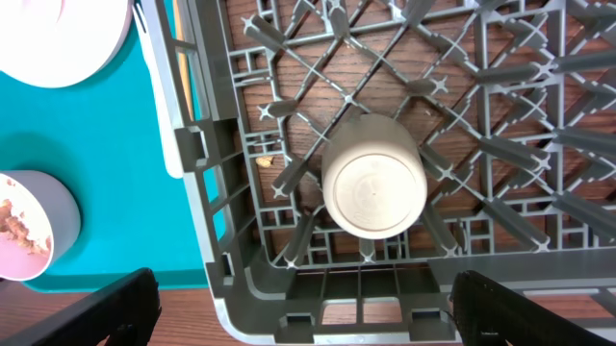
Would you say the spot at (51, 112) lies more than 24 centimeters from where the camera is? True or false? true
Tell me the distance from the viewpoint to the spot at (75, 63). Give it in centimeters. 29 centimeters
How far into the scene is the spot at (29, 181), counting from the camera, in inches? 12 inches
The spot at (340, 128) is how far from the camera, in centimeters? 23 centimeters
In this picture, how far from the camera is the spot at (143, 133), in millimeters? 313 millimeters
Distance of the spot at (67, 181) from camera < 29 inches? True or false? true
